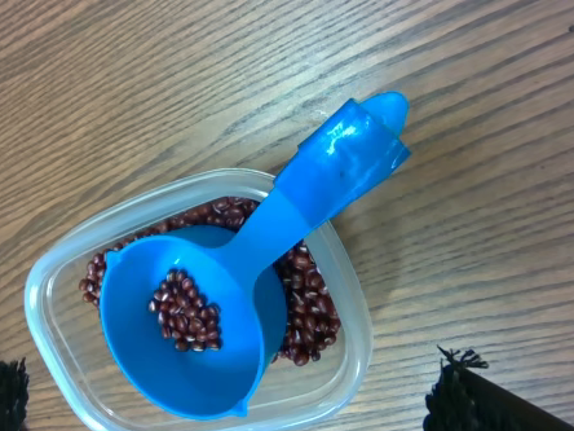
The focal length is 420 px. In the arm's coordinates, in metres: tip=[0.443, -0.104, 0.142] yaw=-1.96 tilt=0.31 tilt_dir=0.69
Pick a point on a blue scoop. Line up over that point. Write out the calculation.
Blue scoop: at (201, 383)
Going straight down, the gripper lands at: (297, 245)
Gap right in the image ≈ -0.043 m
Gap up in the image ≈ -0.073 m
Image right, in the arm's axes = (cos(yaw), sin(yaw)) = (cos(-1.96), sin(-1.96)) = (-0.379, -0.925)
Image up, in the arm's axes = (-sin(yaw), cos(yaw)) = (0.925, -0.379)
Move = gap right * image right + gap up * image up = -0.043 * (-0.379, -0.925) + (-0.073) * (0.925, -0.379) = (-0.051, 0.067) m
Target = tip + move = (0.443, -0.104) + (-0.051, 0.067) = (0.392, -0.037) m
Length of the move = sqrt((-0.051)^2 + 0.067^2) = 0.084 m
Lined up before the move (within 0.02 m)? 0.084 >= 0.02, so no
